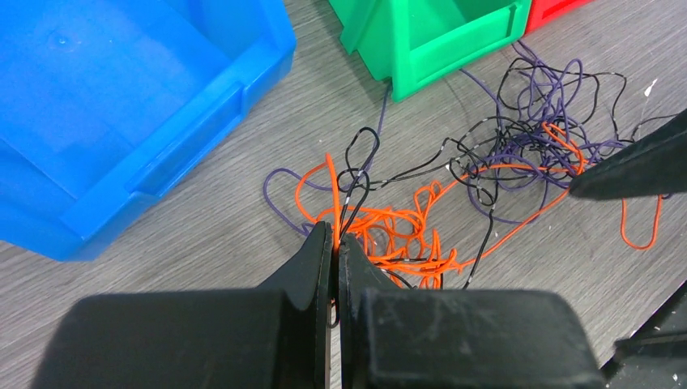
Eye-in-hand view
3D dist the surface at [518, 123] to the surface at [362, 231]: 0.16 metres
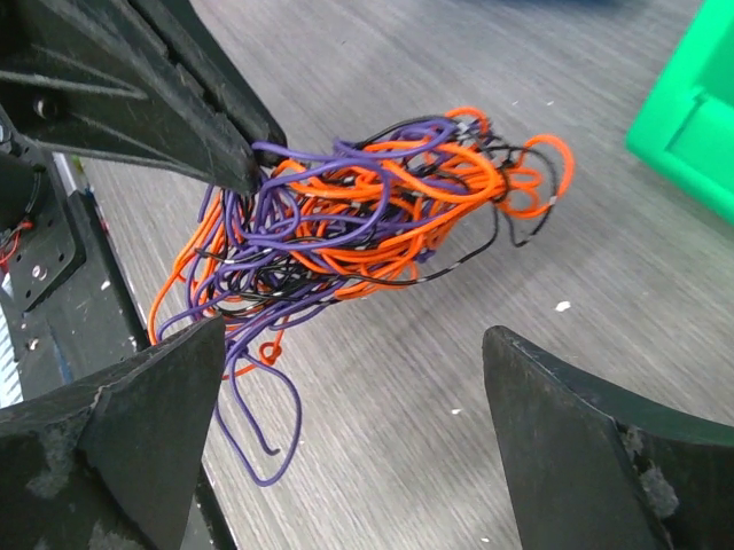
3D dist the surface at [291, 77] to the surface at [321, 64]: 0.02 metres
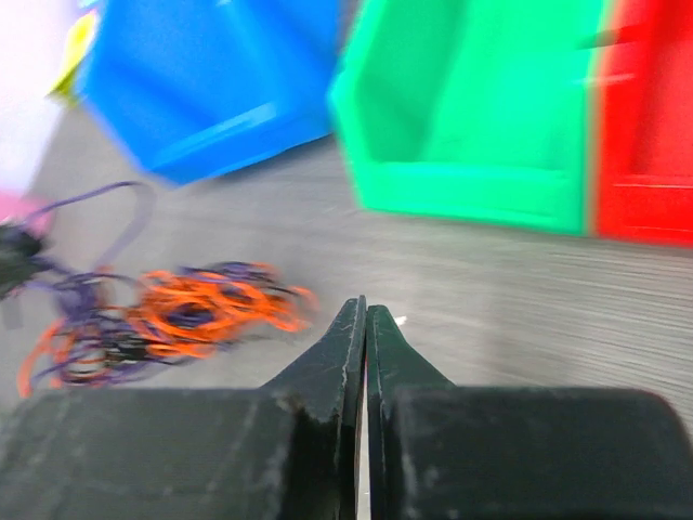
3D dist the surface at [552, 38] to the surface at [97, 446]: 0.30 metres
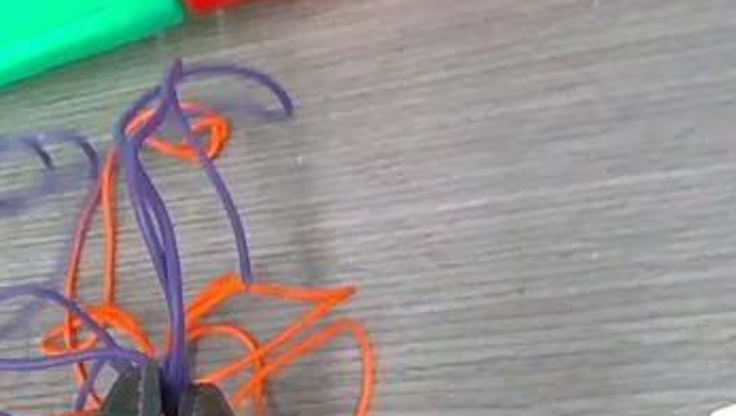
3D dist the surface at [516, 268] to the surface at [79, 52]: 0.11 metres
